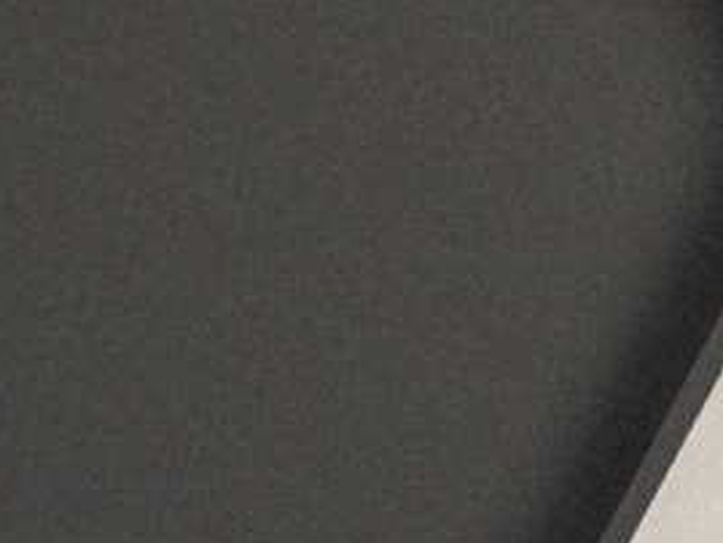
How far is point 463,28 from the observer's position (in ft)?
0.914

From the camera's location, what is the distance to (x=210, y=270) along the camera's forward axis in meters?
0.283

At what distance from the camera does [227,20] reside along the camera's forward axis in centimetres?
27.3

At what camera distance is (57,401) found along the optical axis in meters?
0.285

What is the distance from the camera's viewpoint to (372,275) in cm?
28.7
